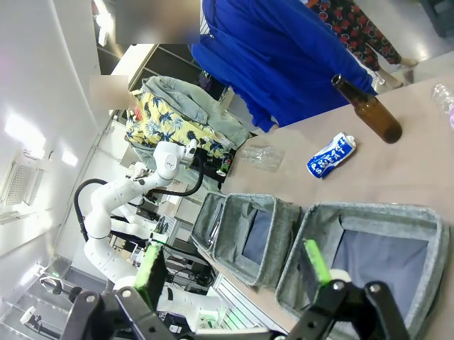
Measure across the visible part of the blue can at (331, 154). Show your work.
Physical size ≈ 5.1 cm
Edge pixels: (324, 147), (339, 163)
Apparent size = √((339 − 324)² + (163 − 147)²) = 22 px
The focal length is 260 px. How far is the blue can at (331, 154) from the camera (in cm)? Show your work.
Distance = focal length × physical size ÷ apparent size = 260 × 5.1 ÷ 22 = 60.3 cm
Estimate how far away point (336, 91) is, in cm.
76.0
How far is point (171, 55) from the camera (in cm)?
584.8
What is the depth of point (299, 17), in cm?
59.9
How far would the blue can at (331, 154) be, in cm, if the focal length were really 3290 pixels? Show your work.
Distance = focal length × physical size ÷ apparent size = 3290 × 5.1 ÷ 22 = 762.7 cm
